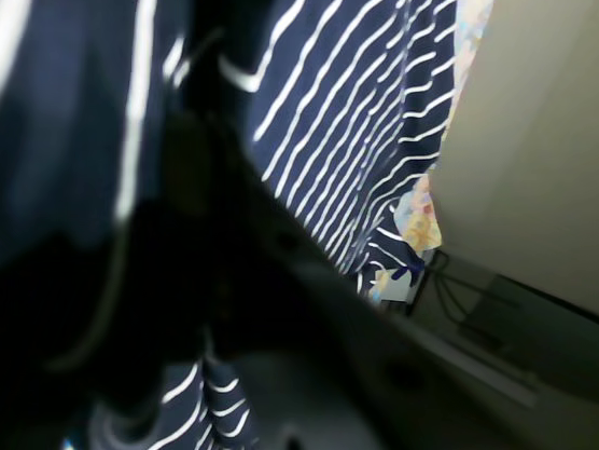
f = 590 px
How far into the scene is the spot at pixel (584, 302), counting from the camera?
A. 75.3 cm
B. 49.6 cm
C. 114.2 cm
C. 114.2 cm
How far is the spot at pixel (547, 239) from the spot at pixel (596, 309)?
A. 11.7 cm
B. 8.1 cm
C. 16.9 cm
C. 16.9 cm
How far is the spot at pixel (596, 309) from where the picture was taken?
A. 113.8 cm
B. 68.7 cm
A. 113.8 cm
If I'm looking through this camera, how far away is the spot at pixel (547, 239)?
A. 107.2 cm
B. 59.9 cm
A. 107.2 cm
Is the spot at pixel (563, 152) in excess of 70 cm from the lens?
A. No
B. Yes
B. Yes
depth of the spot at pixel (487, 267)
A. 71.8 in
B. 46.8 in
B. 46.8 in
